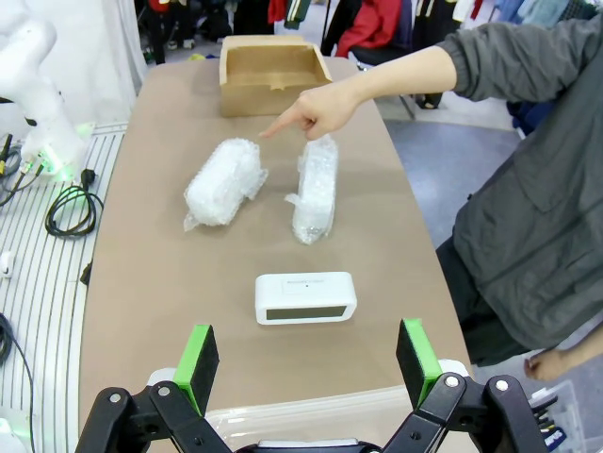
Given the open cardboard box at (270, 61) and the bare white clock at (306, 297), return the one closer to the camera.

The bare white clock is nearer.

